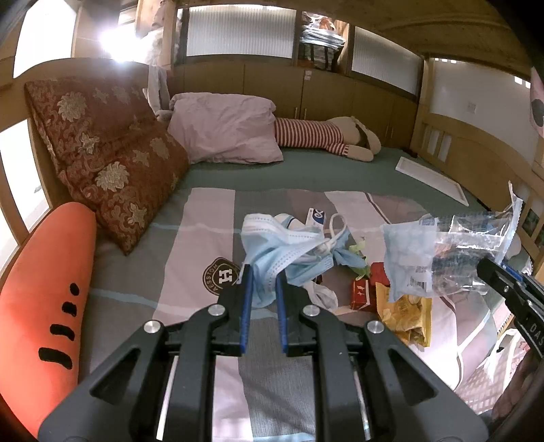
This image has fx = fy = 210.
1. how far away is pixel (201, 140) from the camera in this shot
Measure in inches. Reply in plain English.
Approximately 29.3 inches.
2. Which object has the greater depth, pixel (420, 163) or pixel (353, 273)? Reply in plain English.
It would be pixel (420, 163).
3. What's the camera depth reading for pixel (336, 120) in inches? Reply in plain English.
Around 42.1 inches.
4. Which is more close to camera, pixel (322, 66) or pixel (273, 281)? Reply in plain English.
Pixel (273, 281), it seems.
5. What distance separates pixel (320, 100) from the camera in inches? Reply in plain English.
Somewhere near 47.4 inches.
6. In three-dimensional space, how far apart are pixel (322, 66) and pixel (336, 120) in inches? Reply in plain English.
Just about 21.6 inches.
